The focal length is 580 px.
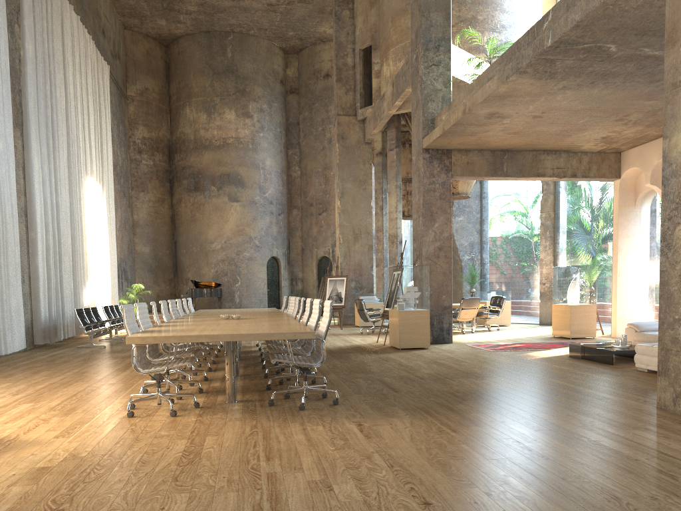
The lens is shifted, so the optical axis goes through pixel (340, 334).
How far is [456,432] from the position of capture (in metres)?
4.53

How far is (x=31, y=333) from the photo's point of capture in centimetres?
1229

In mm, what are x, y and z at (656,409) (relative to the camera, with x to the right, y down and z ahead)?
(2829, 672, 5239)

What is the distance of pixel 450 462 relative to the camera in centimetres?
377

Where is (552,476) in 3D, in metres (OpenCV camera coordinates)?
(1.25, 0.84, 3.46)

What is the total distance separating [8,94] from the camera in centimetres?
1106

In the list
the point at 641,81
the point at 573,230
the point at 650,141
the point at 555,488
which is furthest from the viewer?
the point at 573,230

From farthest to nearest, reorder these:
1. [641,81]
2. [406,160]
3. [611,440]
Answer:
[406,160] → [641,81] → [611,440]

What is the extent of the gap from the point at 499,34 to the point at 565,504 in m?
14.3

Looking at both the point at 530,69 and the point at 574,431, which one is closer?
the point at 574,431

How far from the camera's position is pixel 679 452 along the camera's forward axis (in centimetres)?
389

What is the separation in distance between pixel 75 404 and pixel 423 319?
6.46 metres

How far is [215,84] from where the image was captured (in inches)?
929

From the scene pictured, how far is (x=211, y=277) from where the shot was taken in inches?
953

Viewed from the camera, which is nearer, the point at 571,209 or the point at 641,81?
the point at 641,81

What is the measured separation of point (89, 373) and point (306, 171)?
19.2m

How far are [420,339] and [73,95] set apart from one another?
1142 cm

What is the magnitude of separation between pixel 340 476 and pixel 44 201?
12.0 m

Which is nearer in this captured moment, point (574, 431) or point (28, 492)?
point (28, 492)

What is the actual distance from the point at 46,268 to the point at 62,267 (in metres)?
0.89

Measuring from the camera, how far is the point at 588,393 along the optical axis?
6075mm

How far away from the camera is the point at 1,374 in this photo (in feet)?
27.4

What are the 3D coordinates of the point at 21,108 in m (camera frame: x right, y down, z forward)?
(-6.61, -4.69, 12.12)
